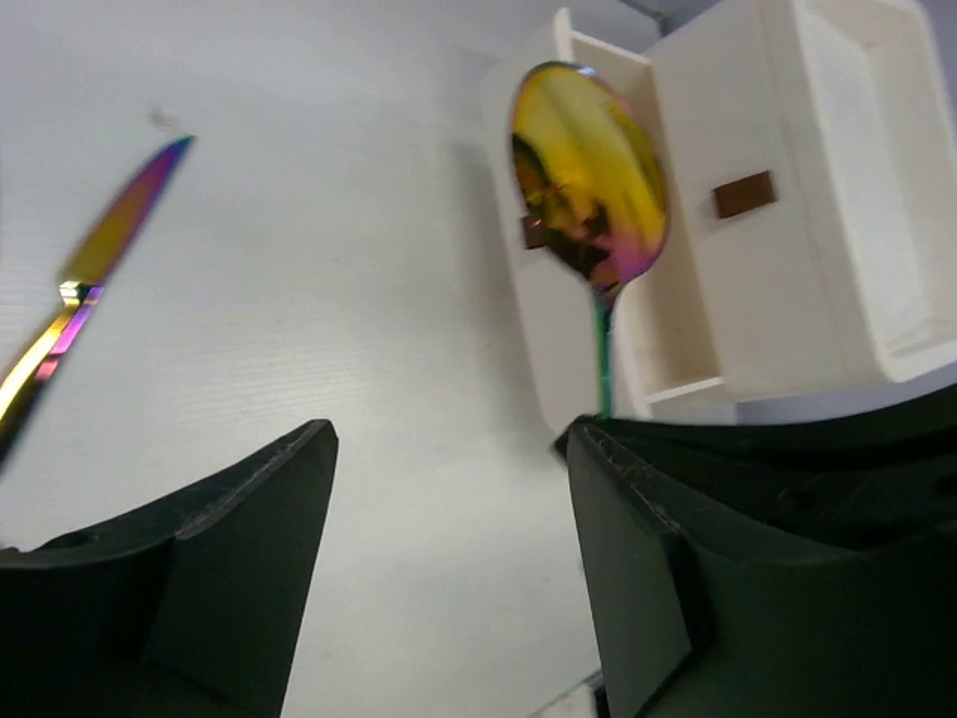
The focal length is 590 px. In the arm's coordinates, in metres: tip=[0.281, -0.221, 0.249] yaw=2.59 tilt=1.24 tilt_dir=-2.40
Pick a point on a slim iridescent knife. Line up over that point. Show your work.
Slim iridescent knife: pixel (84, 275)
Where the gripper would land: (202, 481)
Error right in the picture ≈ -0.072 m
Error up in the picture ≈ 0.102 m
Picture right, in the arm's axes = (cos(yaw), sin(yaw)) = (cos(2.59), sin(2.59)) = (-0.852, 0.524)
Picture up, in the arm's axes = (-sin(yaw), cos(yaw)) = (-0.524, -0.852)
Move = error right · picture right + error up · picture up = -0.072 · (-0.852, 0.524) + 0.102 · (-0.524, -0.852) = (0.008, -0.125) m
Target = tip + move = (0.281, -0.221) + (0.008, -0.125) = (0.289, -0.346) m
Length of the move = √(0.008² + (-0.125)²) = 0.125 m
Lined up before moving (within 0.02 m)? 0.125 ≥ 0.02, so no
